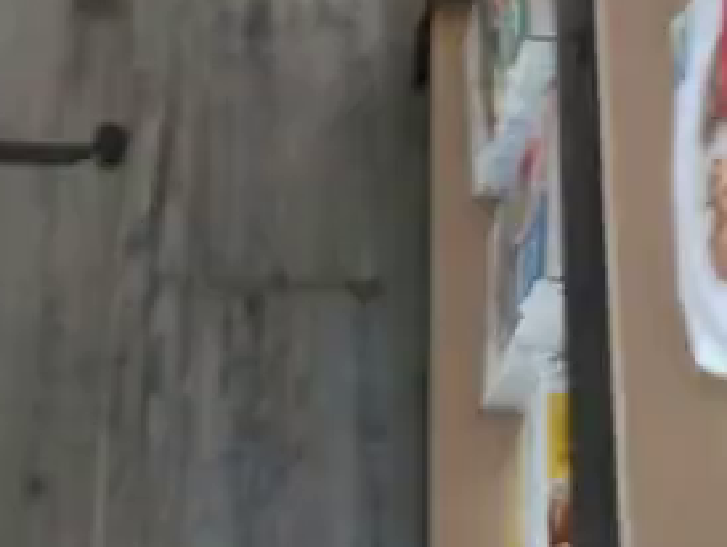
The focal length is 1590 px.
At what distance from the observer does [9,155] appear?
121.4cm

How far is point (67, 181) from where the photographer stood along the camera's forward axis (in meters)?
1.205

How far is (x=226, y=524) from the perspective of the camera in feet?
3.576

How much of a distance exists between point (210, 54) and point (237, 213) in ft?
0.468

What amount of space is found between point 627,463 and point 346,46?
935mm

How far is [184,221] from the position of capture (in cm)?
119.2

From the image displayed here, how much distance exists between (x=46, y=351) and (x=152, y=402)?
0.284ft

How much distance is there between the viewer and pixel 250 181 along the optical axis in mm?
1208

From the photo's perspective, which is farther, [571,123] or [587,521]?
[571,123]

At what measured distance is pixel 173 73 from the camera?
4.099 ft

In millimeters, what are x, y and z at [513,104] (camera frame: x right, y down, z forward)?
(91, -102, 977)

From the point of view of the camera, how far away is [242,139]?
4.018ft

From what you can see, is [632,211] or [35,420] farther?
[35,420]

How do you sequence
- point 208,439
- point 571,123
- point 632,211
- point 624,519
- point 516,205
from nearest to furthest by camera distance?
point 624,519, point 632,211, point 571,123, point 516,205, point 208,439

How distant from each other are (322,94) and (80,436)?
0.329m

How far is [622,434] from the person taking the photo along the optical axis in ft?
1.190

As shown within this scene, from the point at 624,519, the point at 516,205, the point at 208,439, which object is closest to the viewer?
the point at 624,519

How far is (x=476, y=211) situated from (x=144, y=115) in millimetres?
282

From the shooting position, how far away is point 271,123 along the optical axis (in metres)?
1.231

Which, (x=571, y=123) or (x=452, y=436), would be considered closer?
(x=571, y=123)

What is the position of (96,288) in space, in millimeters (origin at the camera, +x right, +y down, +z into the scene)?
(-195, 11, 1166)

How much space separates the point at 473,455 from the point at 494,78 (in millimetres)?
244

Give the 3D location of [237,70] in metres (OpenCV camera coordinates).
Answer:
(-0.098, -0.158, 1.252)
